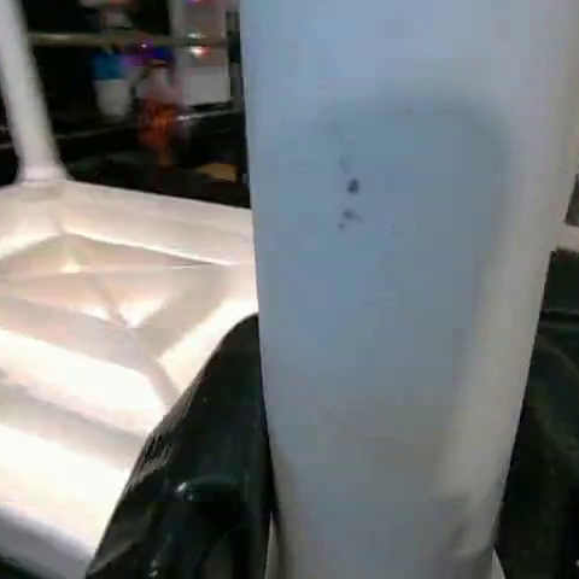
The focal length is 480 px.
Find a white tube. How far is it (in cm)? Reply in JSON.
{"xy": [410, 120], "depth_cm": 4.5}
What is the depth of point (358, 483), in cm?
6.4
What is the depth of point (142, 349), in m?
0.298
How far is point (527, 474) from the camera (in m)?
0.066
